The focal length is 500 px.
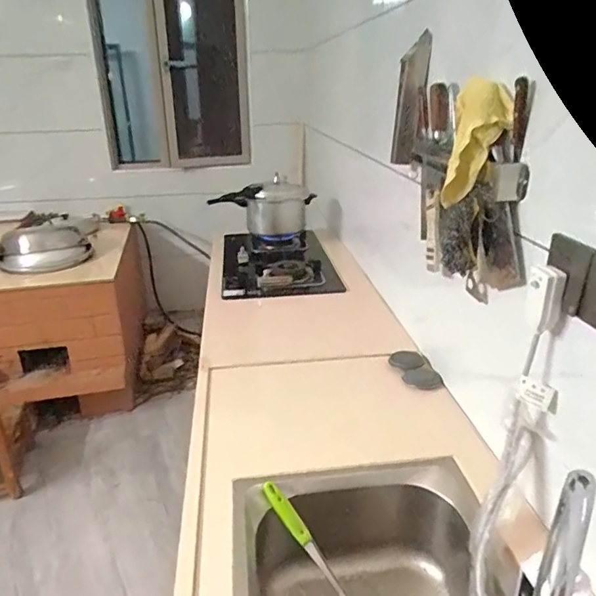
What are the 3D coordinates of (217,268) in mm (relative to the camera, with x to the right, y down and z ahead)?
(-289, -107, 1796)

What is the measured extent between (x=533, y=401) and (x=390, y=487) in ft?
0.989

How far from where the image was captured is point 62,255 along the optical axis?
89.82 inches

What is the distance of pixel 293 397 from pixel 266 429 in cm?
9.8

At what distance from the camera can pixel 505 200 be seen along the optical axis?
2.488 ft

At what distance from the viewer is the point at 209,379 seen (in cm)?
114.1

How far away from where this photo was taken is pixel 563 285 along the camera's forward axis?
64.2 cm

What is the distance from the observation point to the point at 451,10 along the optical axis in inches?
70.29

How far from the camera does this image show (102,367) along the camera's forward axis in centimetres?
226.6

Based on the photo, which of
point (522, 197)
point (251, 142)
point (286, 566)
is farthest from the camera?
point (251, 142)

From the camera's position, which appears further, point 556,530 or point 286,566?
point 286,566

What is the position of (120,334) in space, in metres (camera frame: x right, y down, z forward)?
(-0.806, 0.165, 2.265)

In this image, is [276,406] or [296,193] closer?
[276,406]

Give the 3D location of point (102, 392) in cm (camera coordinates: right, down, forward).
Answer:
(-90.6, 43.6, 230.9)

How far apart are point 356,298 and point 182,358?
5.016 feet

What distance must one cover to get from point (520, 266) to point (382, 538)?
1.731 ft

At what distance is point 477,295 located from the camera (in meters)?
0.886

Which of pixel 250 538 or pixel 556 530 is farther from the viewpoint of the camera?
pixel 250 538

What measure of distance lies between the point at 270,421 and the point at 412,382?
34.0cm

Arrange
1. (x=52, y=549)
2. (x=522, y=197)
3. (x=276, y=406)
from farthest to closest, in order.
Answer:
1. (x=52, y=549)
2. (x=276, y=406)
3. (x=522, y=197)

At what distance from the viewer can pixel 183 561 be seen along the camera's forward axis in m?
0.740

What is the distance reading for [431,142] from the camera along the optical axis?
991mm

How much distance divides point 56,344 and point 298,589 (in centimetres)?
172.8
